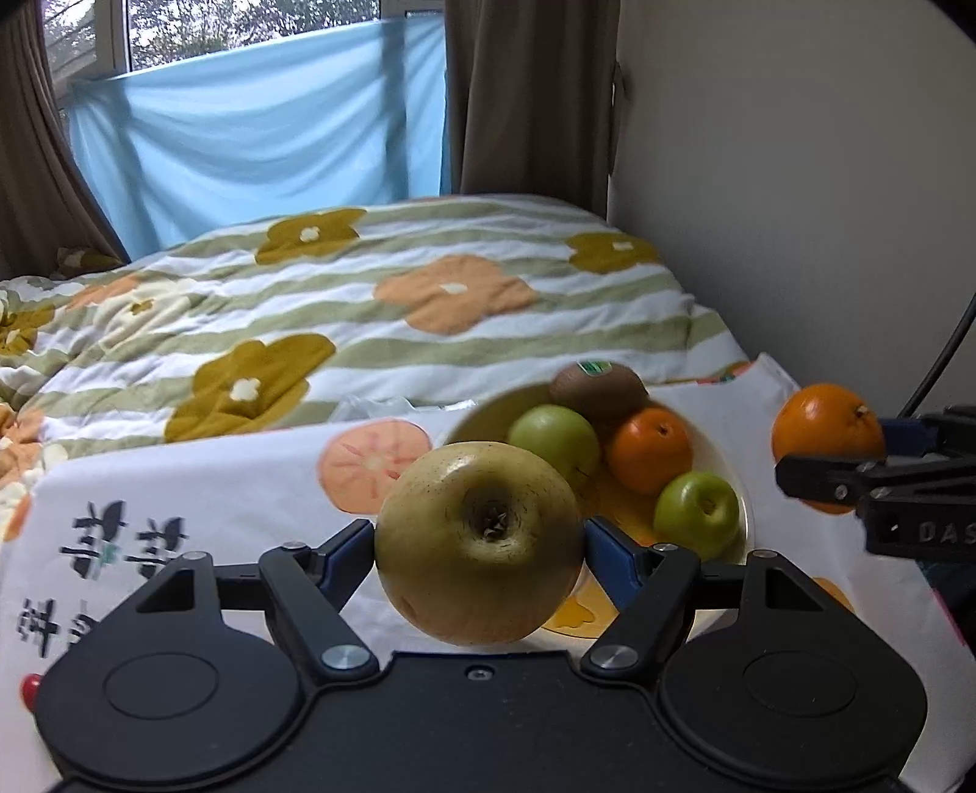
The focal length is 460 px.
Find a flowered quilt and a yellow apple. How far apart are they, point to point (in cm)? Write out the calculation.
Flowered quilt: pixel (242, 329), depth ≈ 74.5 cm
Yellow apple: pixel (479, 527), depth ≈ 12.2 cm
Gap across the image ≈ 48.2 cm
Depth gap = 74.5 - 12.2 = 62.3 cm
Straight-line distance = sqrt(gap across the image^2 + depth gap^2) = sqrt(48.2^2 + 62.3^2) = 78.8 cm
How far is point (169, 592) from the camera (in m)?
0.077
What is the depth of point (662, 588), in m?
0.082
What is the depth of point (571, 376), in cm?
28.3
